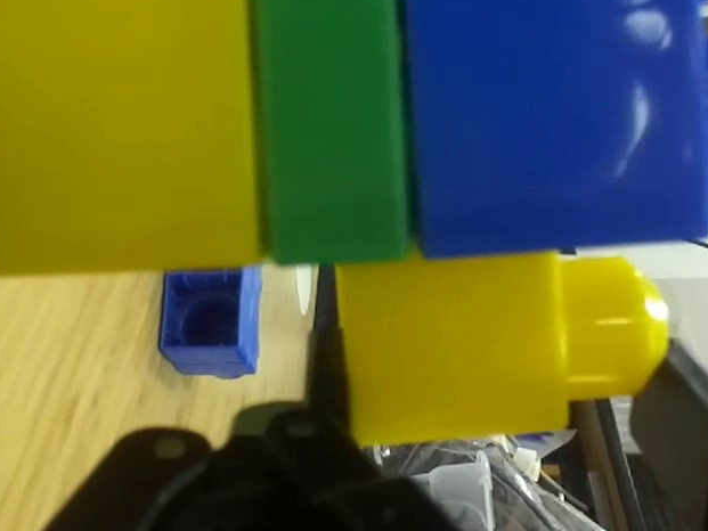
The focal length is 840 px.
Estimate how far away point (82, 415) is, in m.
0.250
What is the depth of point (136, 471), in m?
0.108
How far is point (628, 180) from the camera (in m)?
0.110
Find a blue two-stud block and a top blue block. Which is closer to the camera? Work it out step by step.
Blue two-stud block: at (209, 296), depth ~ 33.3 cm
Top blue block: at (563, 160), depth ~ 11.0 cm
Comparison: 11.0 < 33.3
Answer: top blue block
